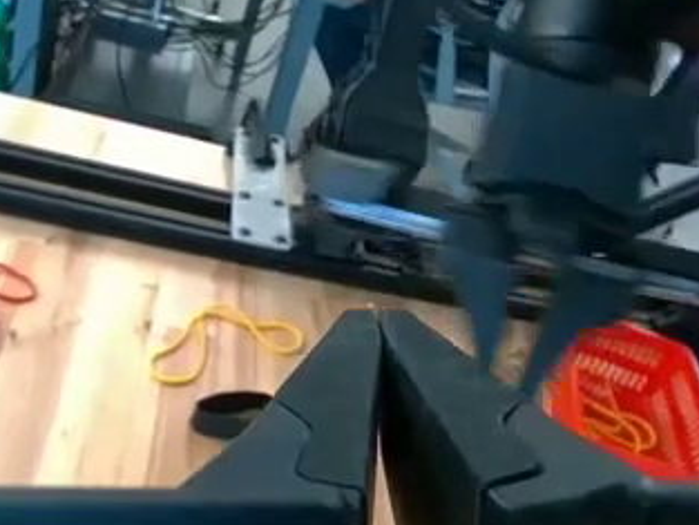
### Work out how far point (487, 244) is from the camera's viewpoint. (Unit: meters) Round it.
Roughly 0.27 m.

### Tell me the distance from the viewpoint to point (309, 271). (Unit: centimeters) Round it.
Looks like 61 cm.

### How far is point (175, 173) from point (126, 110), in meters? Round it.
Approximately 1.58 m.

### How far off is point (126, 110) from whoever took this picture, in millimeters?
The depth is 2103 mm.

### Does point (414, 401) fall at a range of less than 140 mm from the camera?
Yes

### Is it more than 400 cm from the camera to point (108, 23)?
No

